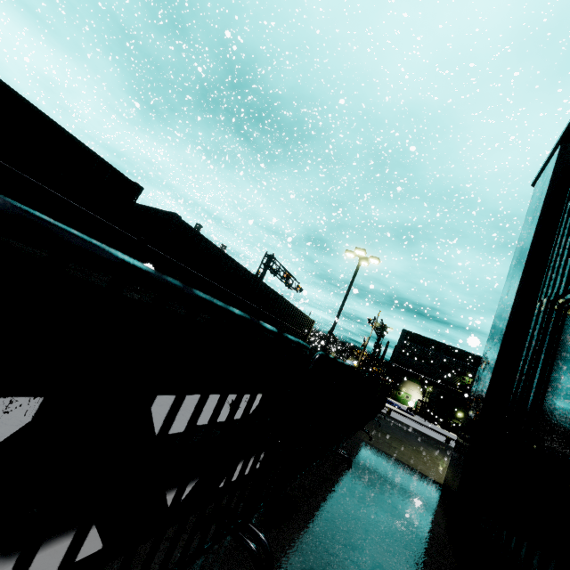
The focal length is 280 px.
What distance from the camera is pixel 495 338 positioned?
384 centimetres

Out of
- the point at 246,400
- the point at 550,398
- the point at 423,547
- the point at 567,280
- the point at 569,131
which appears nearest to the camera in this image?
the point at 423,547

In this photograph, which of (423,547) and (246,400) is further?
(246,400)

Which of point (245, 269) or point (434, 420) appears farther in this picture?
point (434, 420)

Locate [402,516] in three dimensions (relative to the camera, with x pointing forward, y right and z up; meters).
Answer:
(2.43, 1.00, -1.97)

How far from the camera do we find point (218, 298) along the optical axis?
9.61 m

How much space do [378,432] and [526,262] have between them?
13.6 feet

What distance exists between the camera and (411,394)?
5906cm

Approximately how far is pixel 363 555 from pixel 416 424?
116 feet

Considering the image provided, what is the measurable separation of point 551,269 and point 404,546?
3.35 metres

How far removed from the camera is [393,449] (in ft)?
16.0

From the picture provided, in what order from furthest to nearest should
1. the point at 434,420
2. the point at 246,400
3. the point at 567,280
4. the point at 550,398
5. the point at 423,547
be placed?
1. the point at 434,420
2. the point at 246,400
3. the point at 567,280
4. the point at 550,398
5. the point at 423,547

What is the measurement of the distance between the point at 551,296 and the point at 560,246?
71 cm

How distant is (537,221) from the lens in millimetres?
3795

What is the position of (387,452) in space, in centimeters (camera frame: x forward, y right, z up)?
(444, 160, -262)

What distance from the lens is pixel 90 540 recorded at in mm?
2775

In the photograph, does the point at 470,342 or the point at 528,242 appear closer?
the point at 470,342

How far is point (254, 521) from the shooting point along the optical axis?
154cm

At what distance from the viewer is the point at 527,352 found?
126 inches

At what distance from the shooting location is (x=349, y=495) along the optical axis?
2.37m

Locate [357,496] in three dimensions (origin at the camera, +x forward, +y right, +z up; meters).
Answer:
(2.42, 0.62, -1.80)

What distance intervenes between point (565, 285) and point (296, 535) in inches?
129

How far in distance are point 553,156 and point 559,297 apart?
262 cm
